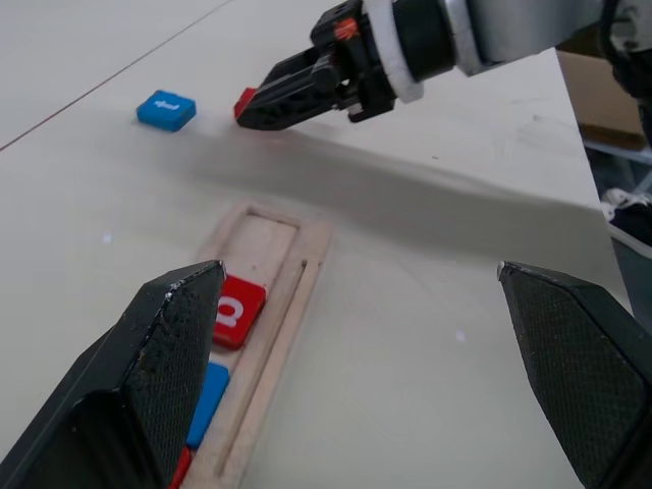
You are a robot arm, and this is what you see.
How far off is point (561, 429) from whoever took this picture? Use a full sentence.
In this image, the depth of point (561, 429) is roughly 7.6 cm.
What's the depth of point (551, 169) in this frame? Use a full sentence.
From where the picture was taken, point (551, 169) is about 29.8 cm away.
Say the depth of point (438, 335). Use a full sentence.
In this image, the depth of point (438, 335) is roughly 18.4 cm.
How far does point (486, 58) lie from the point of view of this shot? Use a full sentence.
The distance from the camera to point (486, 58) is 19.7 cm.
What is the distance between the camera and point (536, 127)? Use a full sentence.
Along the camera's viewing axis, point (536, 127) is 34.0 cm out.
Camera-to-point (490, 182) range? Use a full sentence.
Relative to the camera, point (490, 182) sits at a depth of 27.2 cm.
